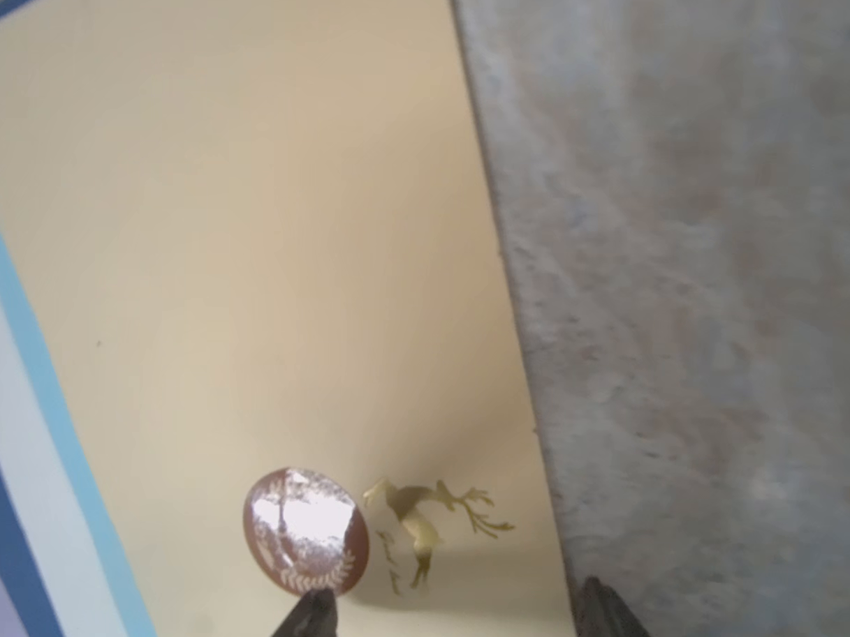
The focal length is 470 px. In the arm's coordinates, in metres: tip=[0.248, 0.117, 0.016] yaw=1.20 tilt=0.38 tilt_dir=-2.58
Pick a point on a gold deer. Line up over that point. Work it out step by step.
Gold deer: at (410, 502)
Where the gripper would land: (469, 575)
Gap right in the image ≈ -0.013 m
Gap up in the image ≈ 0.015 m
Image right, in the arm's axes = (cos(yaw), sin(yaw)) = (cos(1.20), sin(1.20)) = (0.362, 0.932)
Image up, in the arm's axes = (-sin(yaw), cos(yaw)) = (-0.932, 0.362)
Move = gap right × image right + gap up × image up = -0.013 × (0.362, 0.932) + 0.015 × (-0.932, 0.362) = (-0.019, -0.007) m
Goal = tip + move = (0.248, 0.117) + (-0.019, -0.007) = (0.229, 0.110) m
Length of the move = √((-0.019)² + (-0.007)²) = 0.02025 m
Lined up before moving (within 0.02 m)? 0.02025 ≥ 0.02, so no
